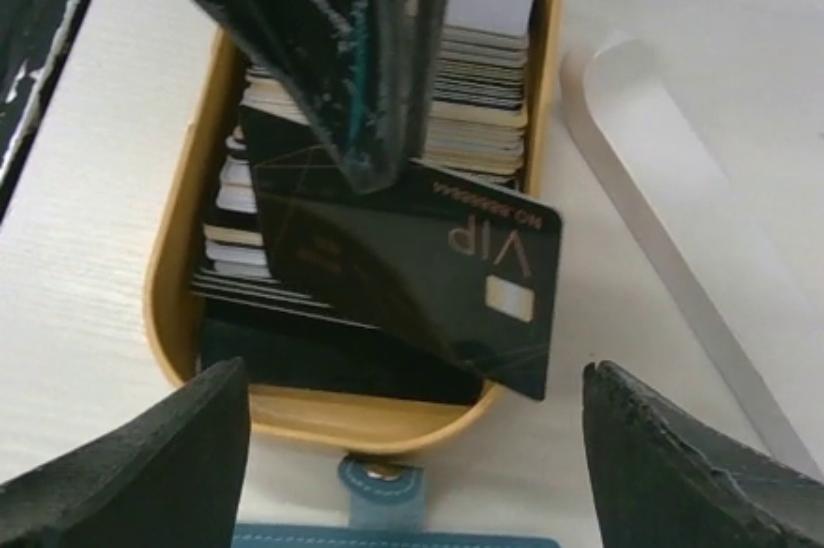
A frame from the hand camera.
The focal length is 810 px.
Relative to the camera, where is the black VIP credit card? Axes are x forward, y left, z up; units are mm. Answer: (186, -2, 7)
